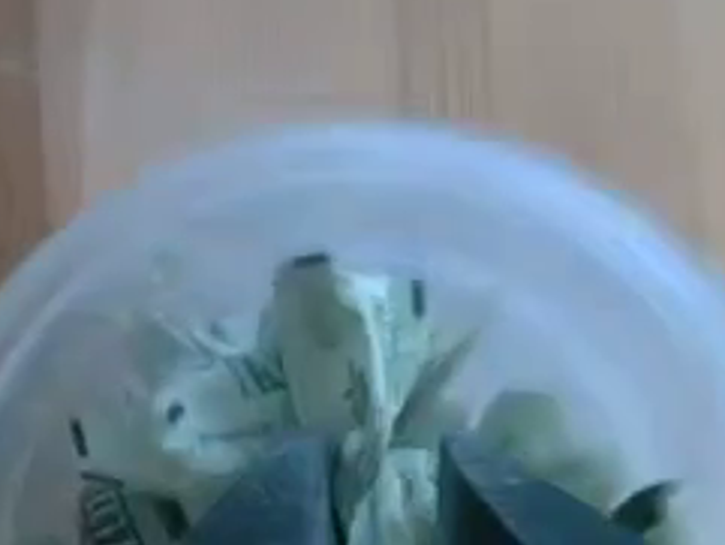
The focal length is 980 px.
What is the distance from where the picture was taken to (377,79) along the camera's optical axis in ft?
0.700

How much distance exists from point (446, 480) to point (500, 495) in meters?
0.011

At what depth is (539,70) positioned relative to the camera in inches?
8.74

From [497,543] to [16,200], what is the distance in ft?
0.459

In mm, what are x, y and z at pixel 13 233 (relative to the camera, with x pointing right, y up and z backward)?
(-69, 8, -189)

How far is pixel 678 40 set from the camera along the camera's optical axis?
231 mm

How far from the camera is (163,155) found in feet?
0.653

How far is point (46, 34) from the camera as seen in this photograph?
0.659 feet

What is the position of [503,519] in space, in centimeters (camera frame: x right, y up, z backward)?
(1.2, -2.1, -8.3)

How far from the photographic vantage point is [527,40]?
0.733ft

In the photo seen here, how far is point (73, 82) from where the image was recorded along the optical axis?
19.9 cm

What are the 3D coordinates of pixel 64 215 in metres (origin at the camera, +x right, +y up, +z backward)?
(-0.060, 0.011, -0.192)

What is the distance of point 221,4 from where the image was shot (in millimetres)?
211

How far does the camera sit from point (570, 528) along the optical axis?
0.081 m
